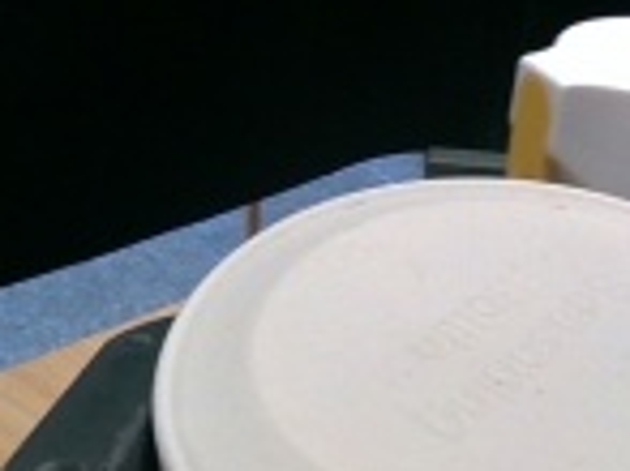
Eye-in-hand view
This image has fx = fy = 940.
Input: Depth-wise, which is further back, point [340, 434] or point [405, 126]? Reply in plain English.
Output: Point [405, 126] sits farther back.
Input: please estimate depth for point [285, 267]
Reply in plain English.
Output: That's 8.5 cm.
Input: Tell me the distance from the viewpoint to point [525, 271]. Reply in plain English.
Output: 8.2 cm or so.
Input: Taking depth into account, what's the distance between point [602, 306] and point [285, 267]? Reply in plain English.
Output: That's roughly 2.8 cm.
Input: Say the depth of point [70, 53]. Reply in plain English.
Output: About 117.9 cm.
